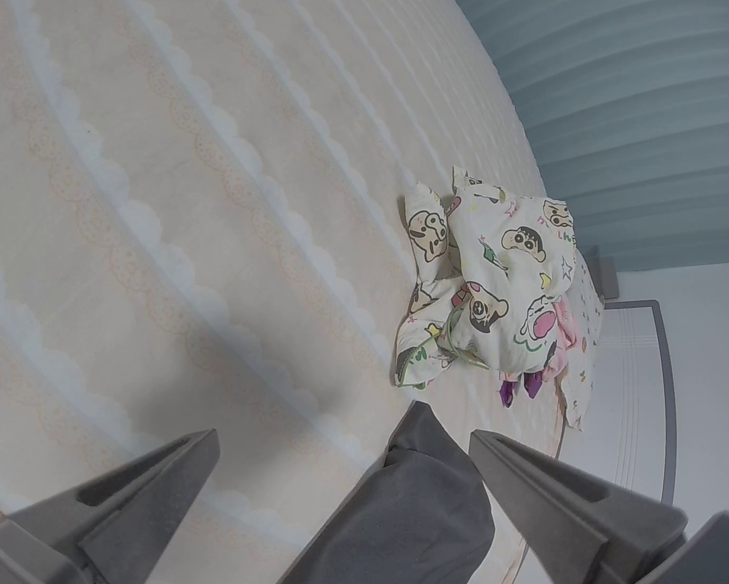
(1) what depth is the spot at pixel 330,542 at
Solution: approx. 147 mm
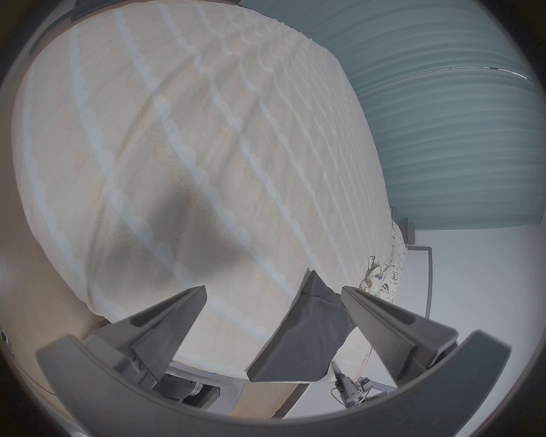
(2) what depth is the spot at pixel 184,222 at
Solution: approx. 122 mm
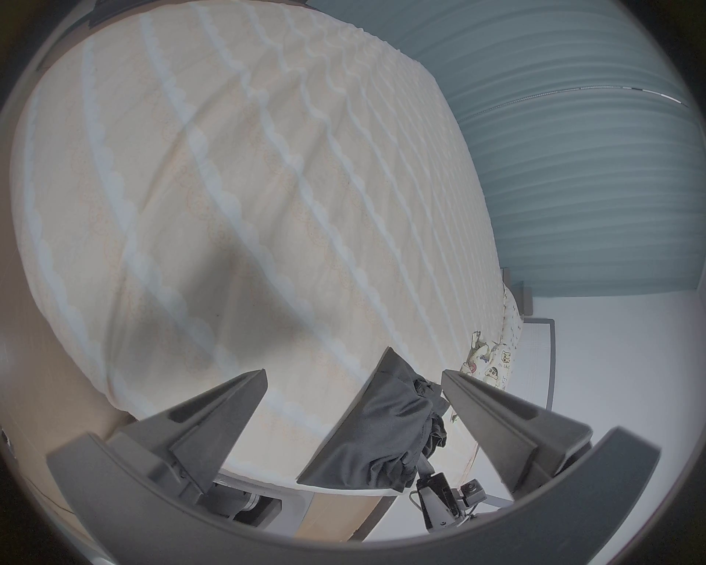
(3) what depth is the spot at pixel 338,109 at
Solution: approx. 190 mm
